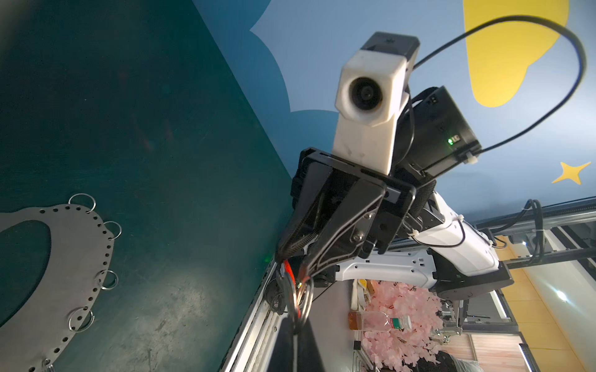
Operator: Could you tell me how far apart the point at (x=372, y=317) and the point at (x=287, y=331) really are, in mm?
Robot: Approximately 841 mm
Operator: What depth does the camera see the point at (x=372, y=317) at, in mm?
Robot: Approximately 788 mm
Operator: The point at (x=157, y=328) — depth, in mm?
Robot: Approximately 286 mm
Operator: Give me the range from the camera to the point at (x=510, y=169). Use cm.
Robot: Approximately 53.7 cm
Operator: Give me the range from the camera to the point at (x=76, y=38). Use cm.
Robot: Approximately 28.7 cm
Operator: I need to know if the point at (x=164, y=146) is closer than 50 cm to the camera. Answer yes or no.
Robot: Yes
